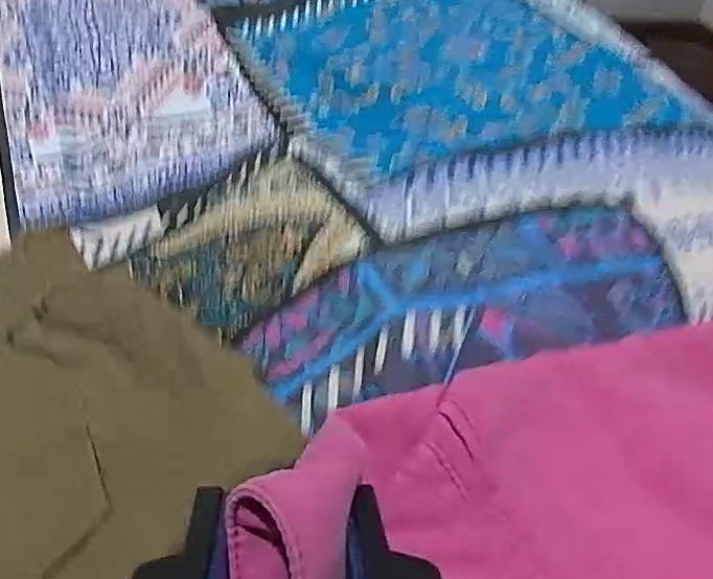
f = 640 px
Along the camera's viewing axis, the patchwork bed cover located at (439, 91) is 351 millimetres out.
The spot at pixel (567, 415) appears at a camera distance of 150 millimetres.
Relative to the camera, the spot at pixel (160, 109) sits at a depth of 382 millimetres.
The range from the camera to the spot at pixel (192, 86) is 401 millimetres.
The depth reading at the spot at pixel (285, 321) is 223 millimetres.
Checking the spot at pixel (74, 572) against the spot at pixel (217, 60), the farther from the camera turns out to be the spot at pixel (217, 60).
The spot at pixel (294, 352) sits 211 millimetres from the camera.
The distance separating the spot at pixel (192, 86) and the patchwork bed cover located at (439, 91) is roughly 163 millimetres.
